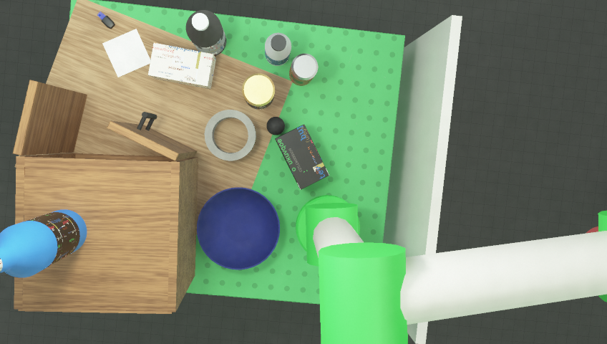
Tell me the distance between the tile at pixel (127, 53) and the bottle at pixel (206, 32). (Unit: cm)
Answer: 26 centimetres
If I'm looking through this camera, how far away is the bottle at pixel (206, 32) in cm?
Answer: 116 centimetres
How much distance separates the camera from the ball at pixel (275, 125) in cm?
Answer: 132 centimetres
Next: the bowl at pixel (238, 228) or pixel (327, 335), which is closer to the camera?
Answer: Pixel (327, 335)
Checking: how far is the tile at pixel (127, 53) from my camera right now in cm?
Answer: 133 centimetres
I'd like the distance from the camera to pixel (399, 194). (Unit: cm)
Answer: 147 centimetres
